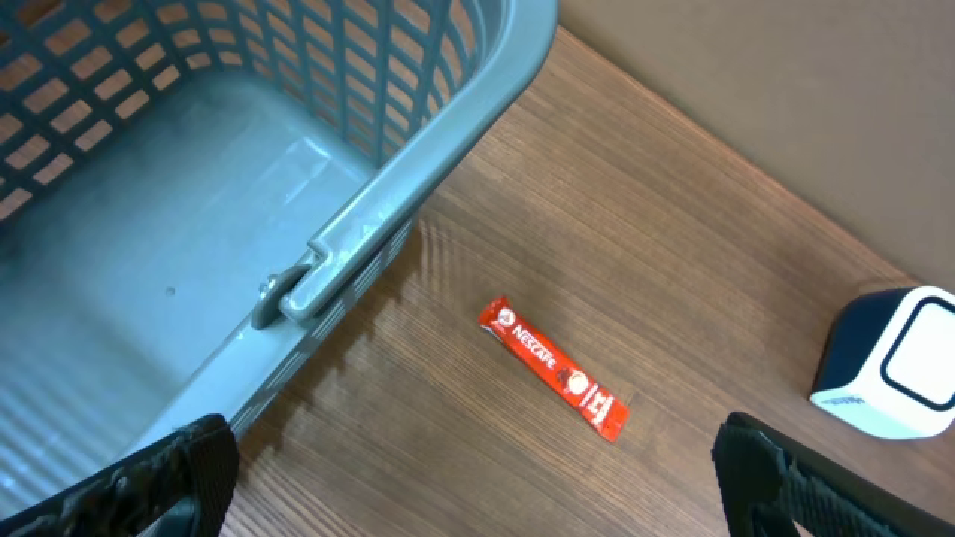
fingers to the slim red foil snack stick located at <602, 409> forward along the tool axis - 25.1 centimetres
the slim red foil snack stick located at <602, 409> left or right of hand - Right
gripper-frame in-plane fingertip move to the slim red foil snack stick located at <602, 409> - Right: 10.6 centimetres; down: 21.9 centimetres
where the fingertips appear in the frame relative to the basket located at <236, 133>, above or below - Below
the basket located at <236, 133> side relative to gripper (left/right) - Left
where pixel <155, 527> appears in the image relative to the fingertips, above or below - Below
